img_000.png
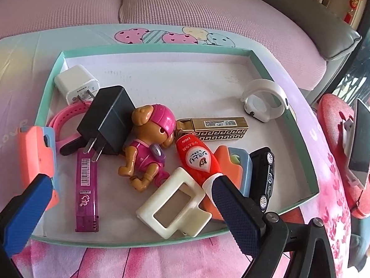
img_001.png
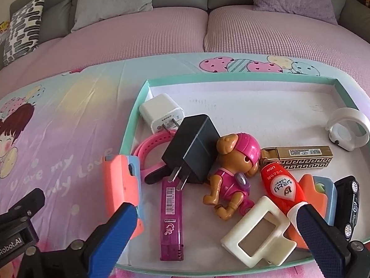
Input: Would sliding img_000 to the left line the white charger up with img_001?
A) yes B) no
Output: B
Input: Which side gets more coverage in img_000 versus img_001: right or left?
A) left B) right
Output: B
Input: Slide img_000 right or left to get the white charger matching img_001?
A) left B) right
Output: B
